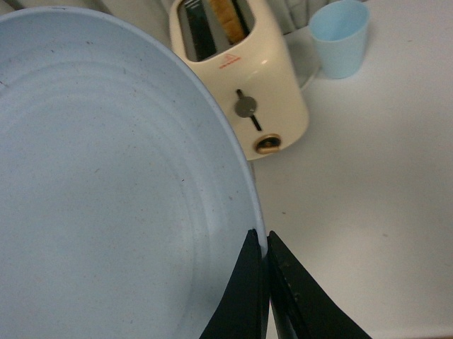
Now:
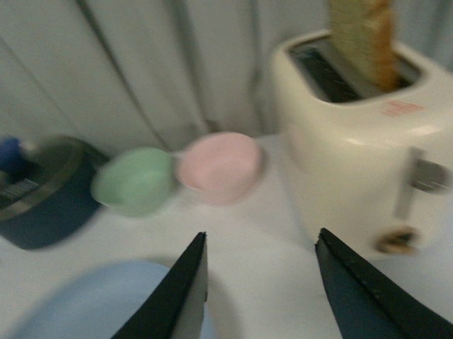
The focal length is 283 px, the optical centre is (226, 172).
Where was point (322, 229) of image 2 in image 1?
on the gripper
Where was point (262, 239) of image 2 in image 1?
hidden
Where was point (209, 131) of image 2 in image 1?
hidden
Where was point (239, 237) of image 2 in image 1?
hidden
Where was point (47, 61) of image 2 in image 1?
out of view
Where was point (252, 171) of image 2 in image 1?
hidden
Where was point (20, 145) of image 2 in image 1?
out of view
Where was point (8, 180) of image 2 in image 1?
out of view
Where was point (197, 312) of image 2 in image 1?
on the gripper
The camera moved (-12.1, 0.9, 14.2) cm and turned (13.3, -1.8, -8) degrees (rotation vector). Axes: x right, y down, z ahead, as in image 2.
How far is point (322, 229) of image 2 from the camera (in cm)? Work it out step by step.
Same point in image 1: it moves with the camera, so can't triangulate
Estimated depth ≈ 9.6 cm
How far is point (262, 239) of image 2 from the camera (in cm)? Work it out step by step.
Same point in image 1: hidden, so can't triangulate
Estimated depth ≈ 31.0 cm
